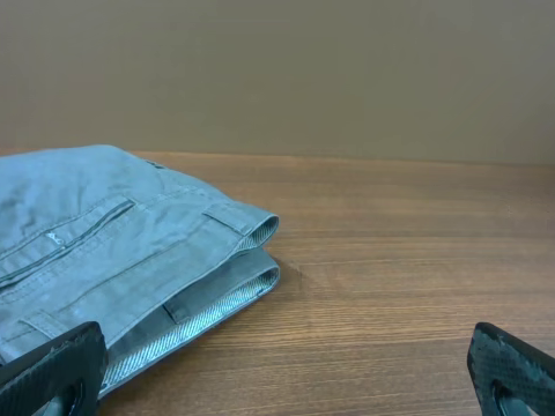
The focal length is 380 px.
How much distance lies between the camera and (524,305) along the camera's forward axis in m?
0.366

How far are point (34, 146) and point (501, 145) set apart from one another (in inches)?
30.76

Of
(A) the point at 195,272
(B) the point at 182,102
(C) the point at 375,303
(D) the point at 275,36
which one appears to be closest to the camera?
(A) the point at 195,272

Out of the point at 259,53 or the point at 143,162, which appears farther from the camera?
the point at 259,53

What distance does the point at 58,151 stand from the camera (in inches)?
15.40

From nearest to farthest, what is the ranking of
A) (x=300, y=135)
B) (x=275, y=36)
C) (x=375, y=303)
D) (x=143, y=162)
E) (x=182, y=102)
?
(x=375, y=303) < (x=143, y=162) < (x=275, y=36) < (x=182, y=102) < (x=300, y=135)

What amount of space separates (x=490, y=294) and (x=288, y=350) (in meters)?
0.225

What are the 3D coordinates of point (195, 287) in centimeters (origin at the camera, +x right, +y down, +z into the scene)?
(-6.3, 6.2, 29.5)

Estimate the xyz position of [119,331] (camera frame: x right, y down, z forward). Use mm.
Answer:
(-96, 75, 230)

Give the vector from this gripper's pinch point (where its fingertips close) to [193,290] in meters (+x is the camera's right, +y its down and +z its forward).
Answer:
(-0.067, 0.030, 0.198)

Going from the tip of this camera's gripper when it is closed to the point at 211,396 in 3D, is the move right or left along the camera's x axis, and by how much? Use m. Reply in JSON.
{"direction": "left", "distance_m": 0.050}

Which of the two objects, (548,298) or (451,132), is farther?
(451,132)

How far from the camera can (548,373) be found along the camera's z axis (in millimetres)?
66

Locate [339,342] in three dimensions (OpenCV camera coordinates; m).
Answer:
(0.052, 0.114, 0.315)

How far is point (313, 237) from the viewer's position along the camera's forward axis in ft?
1.448

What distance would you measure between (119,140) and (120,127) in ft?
0.073

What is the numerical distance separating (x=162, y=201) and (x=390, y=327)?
0.233 meters

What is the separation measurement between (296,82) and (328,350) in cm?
40.3

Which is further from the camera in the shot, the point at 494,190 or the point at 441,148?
the point at 441,148

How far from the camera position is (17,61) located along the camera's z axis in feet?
1.716

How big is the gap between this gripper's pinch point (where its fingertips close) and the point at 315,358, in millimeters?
225

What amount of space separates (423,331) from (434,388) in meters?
0.057

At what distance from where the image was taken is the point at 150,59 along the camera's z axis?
1.753 ft

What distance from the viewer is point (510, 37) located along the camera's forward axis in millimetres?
550

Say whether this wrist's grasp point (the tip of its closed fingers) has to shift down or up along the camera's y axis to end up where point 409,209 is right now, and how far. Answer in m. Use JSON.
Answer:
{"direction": "up", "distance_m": 0.032}

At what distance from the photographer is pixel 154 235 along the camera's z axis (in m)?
0.306

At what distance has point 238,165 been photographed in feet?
1.940
